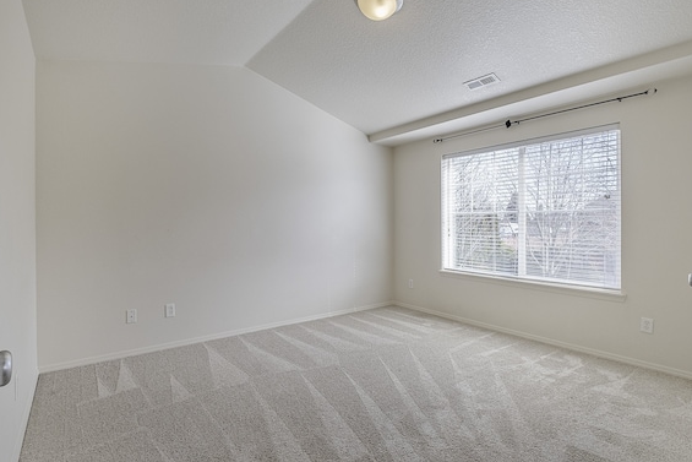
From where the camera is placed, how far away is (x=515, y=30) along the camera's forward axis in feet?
8.63

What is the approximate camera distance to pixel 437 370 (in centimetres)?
301

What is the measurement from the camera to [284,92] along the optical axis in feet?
13.7

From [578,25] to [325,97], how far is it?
2399 mm

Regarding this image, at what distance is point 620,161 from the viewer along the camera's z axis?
3240mm

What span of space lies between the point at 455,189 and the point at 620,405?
8.81 feet

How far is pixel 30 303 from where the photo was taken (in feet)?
8.42

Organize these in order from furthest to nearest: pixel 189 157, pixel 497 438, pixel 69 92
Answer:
pixel 189 157, pixel 69 92, pixel 497 438

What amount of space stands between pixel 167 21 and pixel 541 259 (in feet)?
12.7

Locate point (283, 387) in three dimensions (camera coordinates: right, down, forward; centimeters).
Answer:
(-45, 111, 269)

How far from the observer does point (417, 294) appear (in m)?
5.00

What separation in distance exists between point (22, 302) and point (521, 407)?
3122mm

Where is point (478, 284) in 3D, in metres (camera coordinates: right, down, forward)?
(1.47, 0.60, 4.28)

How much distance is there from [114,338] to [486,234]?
385 centimetres

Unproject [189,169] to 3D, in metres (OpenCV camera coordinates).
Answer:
(-1.51, -0.59, 3.60)

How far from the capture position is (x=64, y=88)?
301cm

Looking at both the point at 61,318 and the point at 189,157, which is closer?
the point at 61,318

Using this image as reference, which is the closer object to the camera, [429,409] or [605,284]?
[429,409]

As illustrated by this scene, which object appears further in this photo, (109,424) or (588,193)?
(588,193)

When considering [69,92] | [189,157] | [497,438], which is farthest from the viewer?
[189,157]

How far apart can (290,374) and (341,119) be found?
303 centimetres

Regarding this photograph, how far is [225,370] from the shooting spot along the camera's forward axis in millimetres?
2994

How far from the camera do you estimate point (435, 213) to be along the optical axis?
474cm
